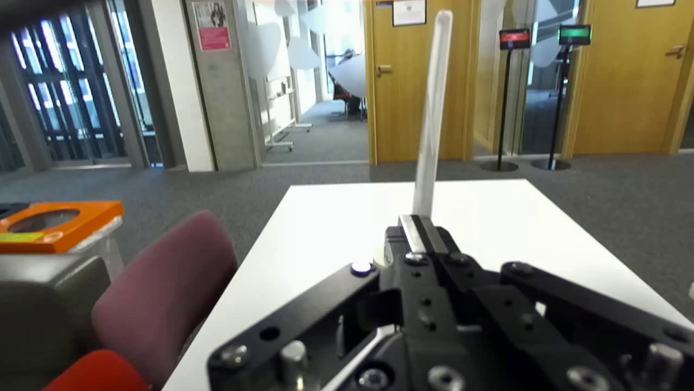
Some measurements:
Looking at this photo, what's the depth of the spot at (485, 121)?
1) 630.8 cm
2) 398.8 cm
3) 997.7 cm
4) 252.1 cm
2
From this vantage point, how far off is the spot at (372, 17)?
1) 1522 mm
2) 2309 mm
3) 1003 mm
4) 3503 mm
4
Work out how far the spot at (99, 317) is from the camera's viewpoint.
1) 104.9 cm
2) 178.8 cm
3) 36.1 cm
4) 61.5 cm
4
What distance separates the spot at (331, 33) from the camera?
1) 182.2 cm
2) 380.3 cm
2
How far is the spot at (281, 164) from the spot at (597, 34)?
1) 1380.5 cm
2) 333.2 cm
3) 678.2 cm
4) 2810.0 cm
2
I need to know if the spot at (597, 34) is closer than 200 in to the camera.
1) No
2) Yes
2
